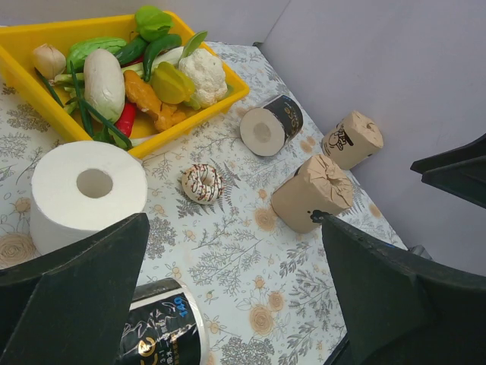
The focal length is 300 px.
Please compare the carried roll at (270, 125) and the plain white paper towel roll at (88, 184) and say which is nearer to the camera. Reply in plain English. Of the two, the carried roll at (270, 125) and the plain white paper towel roll at (88, 184), the one nearest the camera is the plain white paper towel roll.
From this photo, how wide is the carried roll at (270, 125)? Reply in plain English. The carried roll at (270, 125) has a width of 9.0 cm.
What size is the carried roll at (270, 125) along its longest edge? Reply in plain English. The span of the carried roll at (270, 125) along its longest direction is 13.4 cm.
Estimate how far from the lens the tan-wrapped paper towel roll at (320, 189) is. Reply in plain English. Along the camera's viewing axis, the tan-wrapped paper towel roll at (320, 189) is 48.2 cm out.
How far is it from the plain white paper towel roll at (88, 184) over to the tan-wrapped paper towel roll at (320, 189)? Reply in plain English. Straight-line distance, the plain white paper towel roll at (88, 184) to the tan-wrapped paper towel roll at (320, 189): 33.7 cm.
